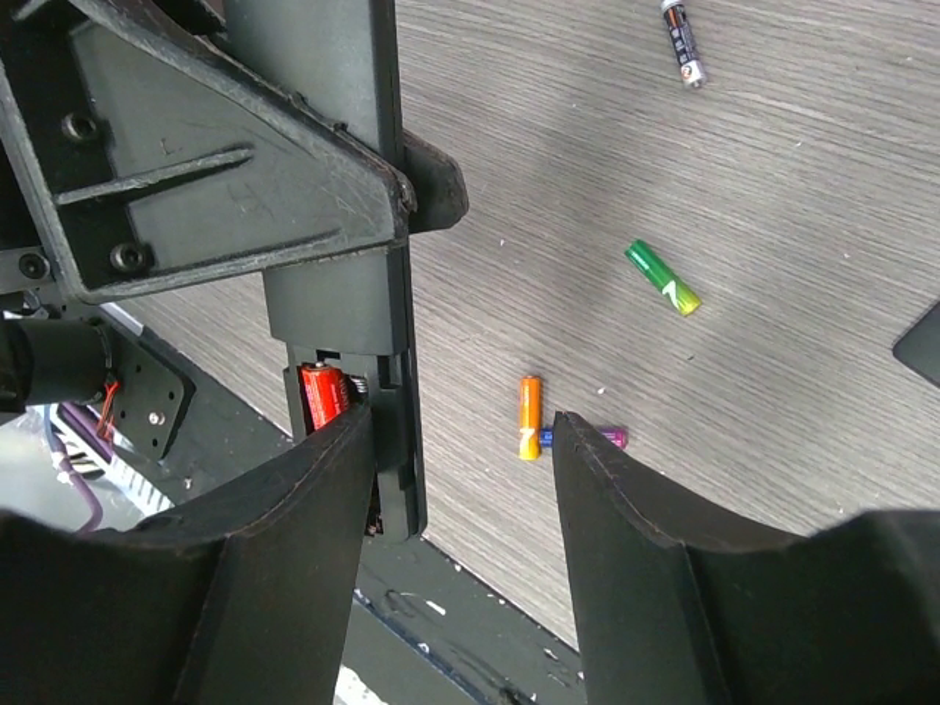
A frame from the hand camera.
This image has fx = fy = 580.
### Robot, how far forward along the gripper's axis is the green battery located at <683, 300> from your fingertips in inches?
4.1 inches.

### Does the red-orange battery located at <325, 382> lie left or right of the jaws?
Left.

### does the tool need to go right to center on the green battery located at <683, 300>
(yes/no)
Yes.

